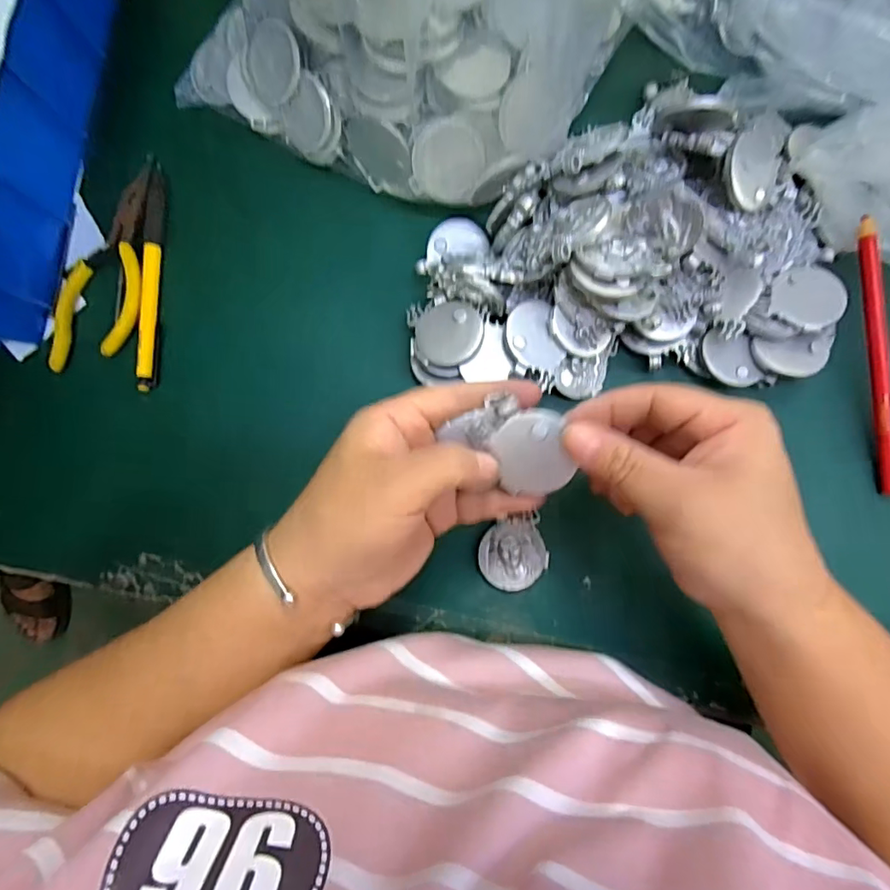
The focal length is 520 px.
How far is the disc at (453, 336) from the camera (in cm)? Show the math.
Endpoints: (413, 336), (483, 336)
Real size ~ 4.0 cm
Size in the image = 483 - 413 = 70 px
Distance from the camera = focal length * real size / size in the image = 520 * 4.0 / 70 = 29.7 cm
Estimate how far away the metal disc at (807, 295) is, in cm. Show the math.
Endpoints: (769, 299), (848, 299)
Real size ~ 4.5 cm
Size in the image = 848 - 769 = 79 px
Distance from the camera = focal length * real size / size in the image = 520 * 4.5 / 79 = 29.6 cm
